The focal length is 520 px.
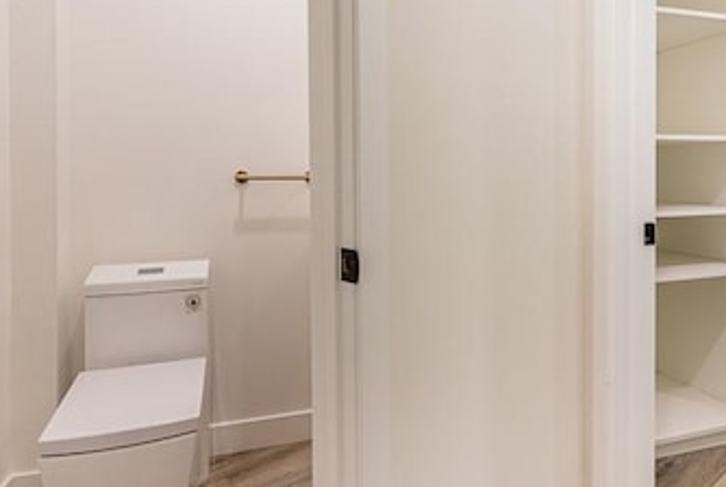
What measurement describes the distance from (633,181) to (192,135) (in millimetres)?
1653

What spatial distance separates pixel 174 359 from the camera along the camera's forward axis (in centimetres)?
201

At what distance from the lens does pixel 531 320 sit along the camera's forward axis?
1.23 metres

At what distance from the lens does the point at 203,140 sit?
2.15 metres

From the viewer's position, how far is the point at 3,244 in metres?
1.86

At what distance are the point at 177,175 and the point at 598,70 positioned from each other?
162cm

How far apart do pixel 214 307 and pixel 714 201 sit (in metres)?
2.11

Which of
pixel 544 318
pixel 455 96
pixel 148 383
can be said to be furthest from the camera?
pixel 148 383

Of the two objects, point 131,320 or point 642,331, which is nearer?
point 642,331

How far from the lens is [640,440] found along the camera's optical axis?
132 cm

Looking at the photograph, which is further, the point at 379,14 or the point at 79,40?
the point at 79,40

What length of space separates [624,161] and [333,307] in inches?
31.4

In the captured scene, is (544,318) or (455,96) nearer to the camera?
(455,96)

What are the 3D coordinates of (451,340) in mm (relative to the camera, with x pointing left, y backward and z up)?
(-187, -1074, -185)

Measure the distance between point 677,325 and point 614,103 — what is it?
1.51 meters

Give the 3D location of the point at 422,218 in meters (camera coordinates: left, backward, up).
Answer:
(-0.12, -0.99, 0.06)

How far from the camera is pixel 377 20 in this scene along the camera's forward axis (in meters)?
0.85

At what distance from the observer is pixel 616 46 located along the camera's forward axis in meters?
1.16

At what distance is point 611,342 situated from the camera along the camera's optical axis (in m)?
1.27

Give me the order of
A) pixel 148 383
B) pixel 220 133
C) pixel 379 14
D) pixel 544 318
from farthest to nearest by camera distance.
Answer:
1. pixel 220 133
2. pixel 148 383
3. pixel 544 318
4. pixel 379 14

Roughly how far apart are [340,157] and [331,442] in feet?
1.64

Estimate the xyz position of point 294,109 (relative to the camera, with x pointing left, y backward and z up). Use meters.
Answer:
(0.27, -2.20, 0.58)

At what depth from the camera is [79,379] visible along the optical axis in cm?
188
